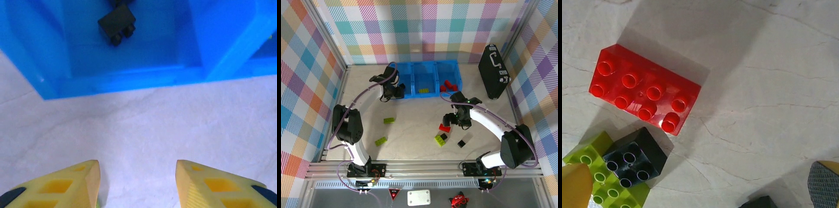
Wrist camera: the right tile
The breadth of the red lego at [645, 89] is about 1.4 inches.
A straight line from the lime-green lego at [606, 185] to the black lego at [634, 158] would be 1.6 inches long.
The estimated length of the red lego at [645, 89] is 2.4 inches.
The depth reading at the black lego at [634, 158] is 6.1 inches.
